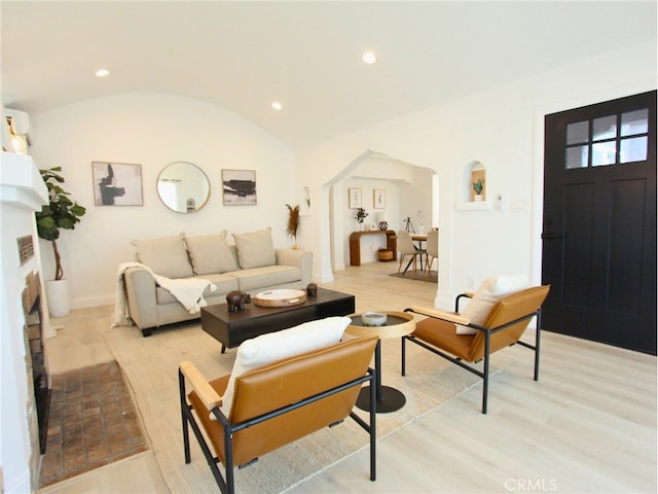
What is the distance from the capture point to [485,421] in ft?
6.62

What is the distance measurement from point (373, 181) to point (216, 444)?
27.0ft

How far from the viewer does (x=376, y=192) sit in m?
9.13

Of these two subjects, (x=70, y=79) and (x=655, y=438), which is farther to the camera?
(x=70, y=79)

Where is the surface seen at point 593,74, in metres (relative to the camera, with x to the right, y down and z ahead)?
(2.28, -1.48, 3.03)

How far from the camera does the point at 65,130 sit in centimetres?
472

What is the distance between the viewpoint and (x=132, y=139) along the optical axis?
17.0ft

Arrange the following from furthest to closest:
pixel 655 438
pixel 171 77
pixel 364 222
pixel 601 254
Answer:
pixel 364 222 > pixel 171 77 > pixel 601 254 > pixel 655 438

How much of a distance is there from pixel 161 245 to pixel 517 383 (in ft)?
12.9

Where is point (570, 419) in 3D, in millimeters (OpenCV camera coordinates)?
(1383, 988, 2020)

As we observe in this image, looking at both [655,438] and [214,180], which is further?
[214,180]

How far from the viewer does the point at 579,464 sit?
5.46 feet

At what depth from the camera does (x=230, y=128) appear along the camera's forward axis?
6090 millimetres

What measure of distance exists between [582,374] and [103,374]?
11.9ft

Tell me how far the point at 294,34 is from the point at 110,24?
1.70 m

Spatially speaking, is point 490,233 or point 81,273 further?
point 81,273

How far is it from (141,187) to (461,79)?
4.57 m

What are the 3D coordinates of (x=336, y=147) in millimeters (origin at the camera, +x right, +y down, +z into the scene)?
(130, -1675, 5945)

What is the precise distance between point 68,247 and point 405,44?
4.94 m

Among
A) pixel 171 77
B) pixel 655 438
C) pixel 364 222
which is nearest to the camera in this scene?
pixel 655 438

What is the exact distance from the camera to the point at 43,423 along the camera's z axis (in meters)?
2.03

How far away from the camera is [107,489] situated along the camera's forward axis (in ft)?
5.22

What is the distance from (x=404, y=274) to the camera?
22.6 feet
